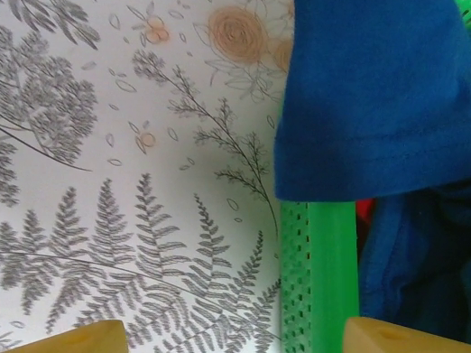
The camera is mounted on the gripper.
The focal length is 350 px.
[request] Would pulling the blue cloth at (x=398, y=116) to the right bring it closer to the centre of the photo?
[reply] no
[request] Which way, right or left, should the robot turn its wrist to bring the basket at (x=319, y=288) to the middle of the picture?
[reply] right
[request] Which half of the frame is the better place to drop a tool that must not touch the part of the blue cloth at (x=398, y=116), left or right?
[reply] left
